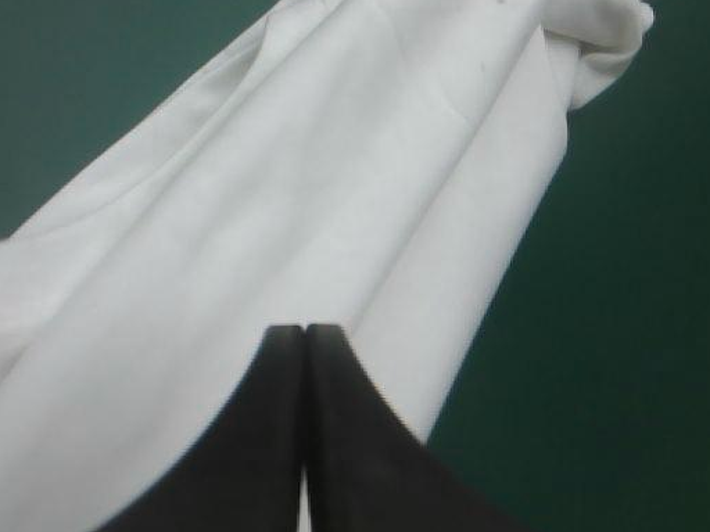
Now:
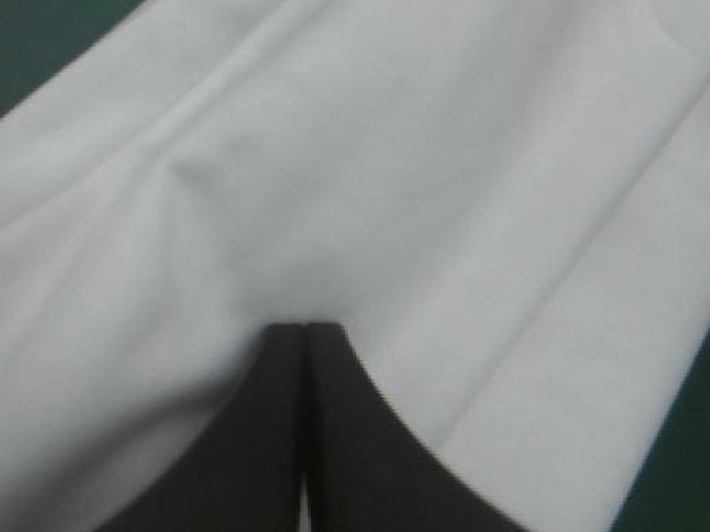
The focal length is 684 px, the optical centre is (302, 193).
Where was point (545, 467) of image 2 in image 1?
[403, 383]
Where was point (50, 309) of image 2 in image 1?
[103, 271]
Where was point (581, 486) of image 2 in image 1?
[431, 398]
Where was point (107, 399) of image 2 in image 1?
[132, 317]
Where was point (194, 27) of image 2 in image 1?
[175, 130]
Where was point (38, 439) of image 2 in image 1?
[97, 336]
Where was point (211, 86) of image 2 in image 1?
[184, 159]
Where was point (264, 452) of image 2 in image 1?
on the gripper
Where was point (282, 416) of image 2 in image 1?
on the gripper
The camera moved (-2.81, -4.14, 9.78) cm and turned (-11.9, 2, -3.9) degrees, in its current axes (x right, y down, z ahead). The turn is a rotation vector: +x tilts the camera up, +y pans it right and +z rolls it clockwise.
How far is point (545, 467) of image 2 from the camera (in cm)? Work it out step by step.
Match in image 1: (403, 383)
Lens distortion: small
Corrected for the turn = (403, 383) rotated by (11.9, -2, 3.9) degrees = (368, 241)
Parallax in y = 241 - 467 = -226 px
Pixels from centre = 241 - 193 = 48 px
Depth = (focal length · move down - pixels from centre · move ahead) / parallax = (684 · (-4.14) - 48 · 9.78) / (-226) = (-2831.76 - 469.44) / (-226) = -3301.2 / (-226) = 14.6 cm
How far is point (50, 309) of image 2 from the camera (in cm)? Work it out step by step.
Match in image 1: (103, 271)
Lens distortion: small
Corrected for the turn = (103, 271) rotated by (11.9, -2, 3.9) degrees = (77, 114)
Parallax in y = 114 - 309 = -195 px
Pixels from centre = 114 - 193 = -79 px
Depth = (focal length · move down - pixels from centre · move ahead) / parallax = (684 · (-4.14) - (-79) · 9.78) / (-195) = (-2831.76 - (-772.62)) / (-195) = -2059.14 / (-195) = 10.6 cm
